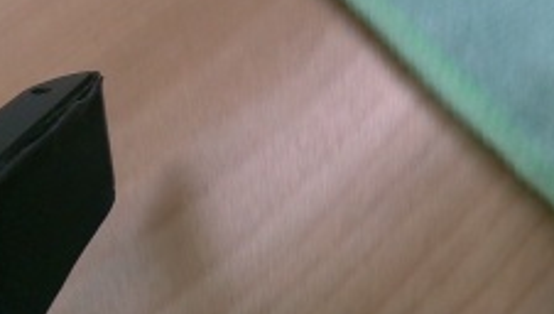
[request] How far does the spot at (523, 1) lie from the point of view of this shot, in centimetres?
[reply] 11.9 centimetres
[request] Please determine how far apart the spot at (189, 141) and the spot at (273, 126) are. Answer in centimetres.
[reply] 1.9 centimetres
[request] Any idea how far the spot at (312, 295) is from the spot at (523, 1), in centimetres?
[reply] 8.2 centimetres
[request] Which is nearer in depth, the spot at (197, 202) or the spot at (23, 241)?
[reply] the spot at (23, 241)
